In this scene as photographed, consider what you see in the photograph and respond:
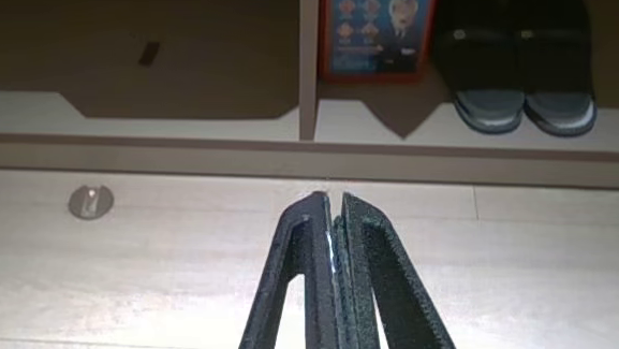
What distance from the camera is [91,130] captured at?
35.03 inches

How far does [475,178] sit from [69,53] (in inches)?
22.89

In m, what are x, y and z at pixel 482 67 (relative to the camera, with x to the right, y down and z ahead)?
(0.218, -0.135, 0.922)

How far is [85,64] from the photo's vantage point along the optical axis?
96.4 centimetres

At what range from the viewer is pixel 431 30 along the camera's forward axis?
96.6 centimetres

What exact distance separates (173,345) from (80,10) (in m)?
0.534

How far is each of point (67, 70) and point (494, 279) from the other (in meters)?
0.627

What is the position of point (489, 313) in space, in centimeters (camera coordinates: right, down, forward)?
(21.1, 16.3, 82.1)

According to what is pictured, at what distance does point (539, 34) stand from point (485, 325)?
399 millimetres

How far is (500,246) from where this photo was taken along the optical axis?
0.880 meters

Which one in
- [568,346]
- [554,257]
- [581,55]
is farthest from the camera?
[581,55]

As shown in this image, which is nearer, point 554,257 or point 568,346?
point 568,346

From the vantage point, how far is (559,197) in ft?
3.051

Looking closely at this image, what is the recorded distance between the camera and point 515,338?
800 mm

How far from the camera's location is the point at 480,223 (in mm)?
900

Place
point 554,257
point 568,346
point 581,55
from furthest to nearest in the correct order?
point 581,55 → point 554,257 → point 568,346

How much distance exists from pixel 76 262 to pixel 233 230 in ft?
0.656

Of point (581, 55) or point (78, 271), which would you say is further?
point (581, 55)

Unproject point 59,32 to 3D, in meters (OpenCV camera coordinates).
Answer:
(-0.359, -0.202, 1.004)

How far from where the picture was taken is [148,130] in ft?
2.923

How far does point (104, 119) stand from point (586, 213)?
2.073ft

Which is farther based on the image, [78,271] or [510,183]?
[510,183]

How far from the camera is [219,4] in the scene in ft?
3.426
